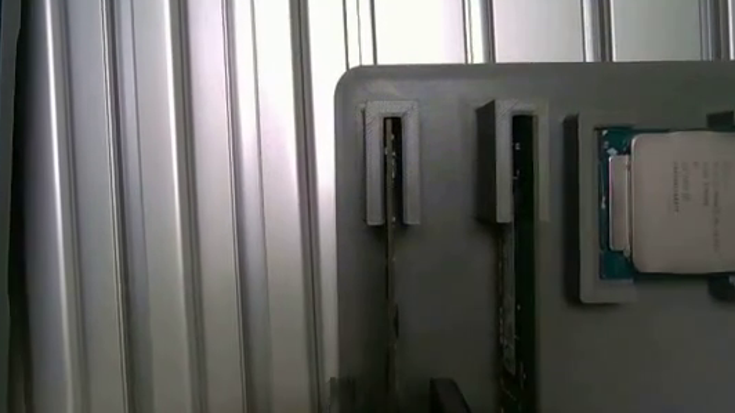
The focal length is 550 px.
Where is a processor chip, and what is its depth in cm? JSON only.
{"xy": [685, 200], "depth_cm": 16.0}
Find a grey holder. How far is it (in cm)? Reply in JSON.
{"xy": [462, 322], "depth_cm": 17.4}
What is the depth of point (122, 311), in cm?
18.2
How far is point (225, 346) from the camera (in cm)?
18.2
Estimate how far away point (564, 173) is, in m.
0.173
